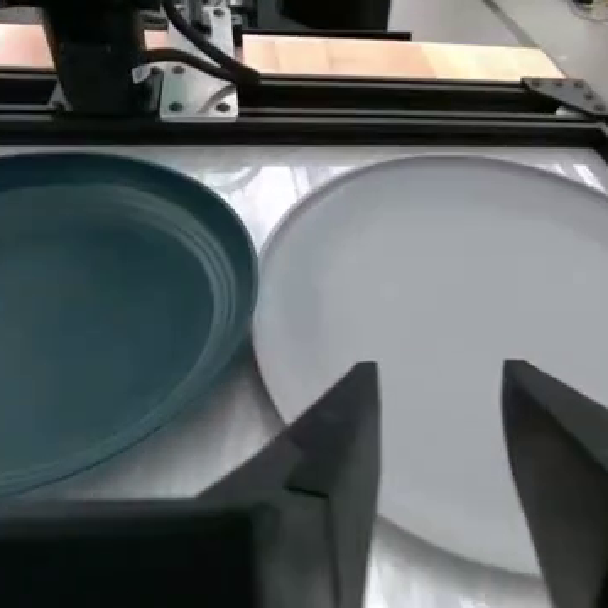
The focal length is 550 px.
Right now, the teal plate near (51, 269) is 23.5 cm from the gripper tips.
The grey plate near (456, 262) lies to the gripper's right.
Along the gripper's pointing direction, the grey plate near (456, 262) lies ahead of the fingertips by 20.1 cm.
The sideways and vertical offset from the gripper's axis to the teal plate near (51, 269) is 17.2 cm to the left and 2.1 cm down.
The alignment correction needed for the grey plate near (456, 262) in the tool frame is 3.2 cm to the right and 3.0 cm down.
